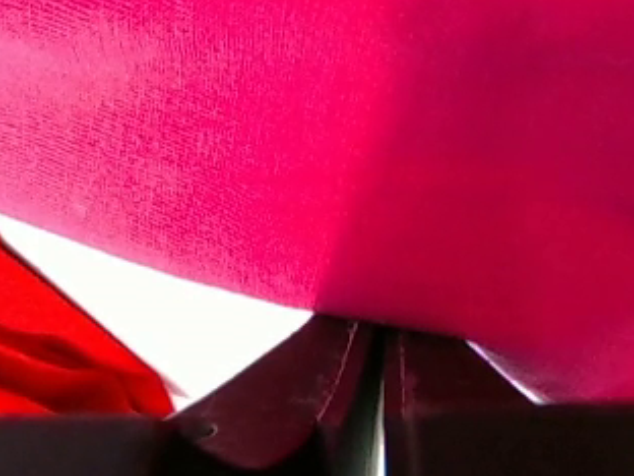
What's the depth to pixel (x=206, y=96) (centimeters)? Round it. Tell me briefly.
Pixel (x=206, y=96) is at a depth of 11 centimeters.
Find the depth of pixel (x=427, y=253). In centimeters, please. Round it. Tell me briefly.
Pixel (x=427, y=253) has a depth from the camera of 12 centimeters.
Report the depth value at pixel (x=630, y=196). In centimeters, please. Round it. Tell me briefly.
The camera sees pixel (x=630, y=196) at a depth of 11 centimeters.
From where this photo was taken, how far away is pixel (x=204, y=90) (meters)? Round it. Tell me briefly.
From where the picture was taken, pixel (x=204, y=90) is about 0.11 meters away.
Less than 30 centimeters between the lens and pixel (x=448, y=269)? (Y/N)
Y
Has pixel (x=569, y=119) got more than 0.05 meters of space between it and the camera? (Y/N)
Y
